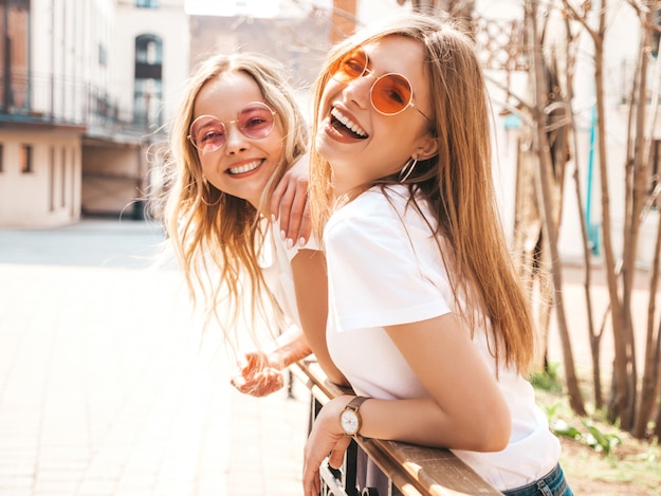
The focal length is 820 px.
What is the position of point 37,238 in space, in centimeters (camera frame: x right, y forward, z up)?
(-751, 2109, 24)

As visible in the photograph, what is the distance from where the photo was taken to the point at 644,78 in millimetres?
4614

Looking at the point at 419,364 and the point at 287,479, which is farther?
the point at 287,479

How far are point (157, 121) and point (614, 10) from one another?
30241 mm

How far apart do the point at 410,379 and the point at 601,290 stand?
45.4ft

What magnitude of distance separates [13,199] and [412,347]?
25737mm

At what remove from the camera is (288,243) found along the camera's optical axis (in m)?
1.93

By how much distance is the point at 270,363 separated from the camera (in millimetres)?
2346

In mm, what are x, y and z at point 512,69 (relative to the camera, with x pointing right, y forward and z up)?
(1433, 6481, 1408)

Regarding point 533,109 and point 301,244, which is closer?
point 301,244

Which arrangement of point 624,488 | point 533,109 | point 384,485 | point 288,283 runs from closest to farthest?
1. point 384,485
2. point 288,283
3. point 624,488
4. point 533,109

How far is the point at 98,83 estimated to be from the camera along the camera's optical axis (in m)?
34.9

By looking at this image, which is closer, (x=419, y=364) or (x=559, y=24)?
(x=419, y=364)

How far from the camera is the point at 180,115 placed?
2.31m

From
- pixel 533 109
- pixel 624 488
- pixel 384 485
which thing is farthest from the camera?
pixel 533 109

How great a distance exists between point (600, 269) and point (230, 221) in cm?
1746

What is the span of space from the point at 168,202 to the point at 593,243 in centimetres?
1874

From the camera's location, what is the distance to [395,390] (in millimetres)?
1508

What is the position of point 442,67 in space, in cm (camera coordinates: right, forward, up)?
(20, 150, 33)

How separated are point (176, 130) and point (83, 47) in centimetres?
3038

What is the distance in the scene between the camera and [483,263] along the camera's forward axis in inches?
59.4

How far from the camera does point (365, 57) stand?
1.58 meters

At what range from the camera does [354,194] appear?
5.31 ft
